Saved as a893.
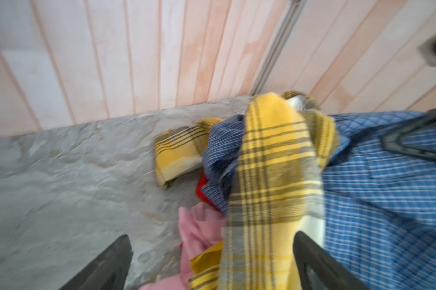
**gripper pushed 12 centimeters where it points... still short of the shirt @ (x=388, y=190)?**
No

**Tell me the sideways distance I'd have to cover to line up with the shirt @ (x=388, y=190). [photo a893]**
About 18.7 centimeters to the right, I think.

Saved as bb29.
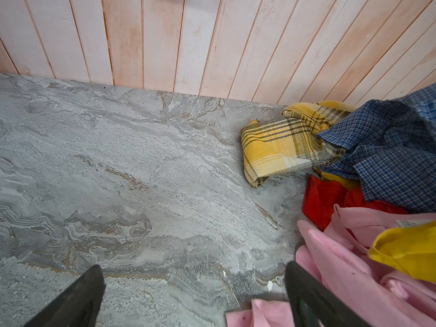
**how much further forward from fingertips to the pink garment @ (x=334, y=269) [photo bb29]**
7.6 centimeters along the approach axis.

